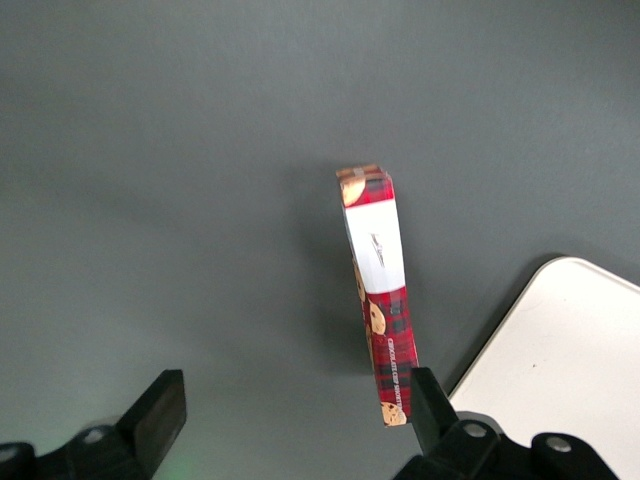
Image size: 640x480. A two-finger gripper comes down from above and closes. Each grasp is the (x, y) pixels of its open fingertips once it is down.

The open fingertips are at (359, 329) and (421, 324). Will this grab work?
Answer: Yes

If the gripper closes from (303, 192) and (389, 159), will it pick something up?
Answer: No

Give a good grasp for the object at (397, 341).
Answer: [[355, 304], [416, 294]]

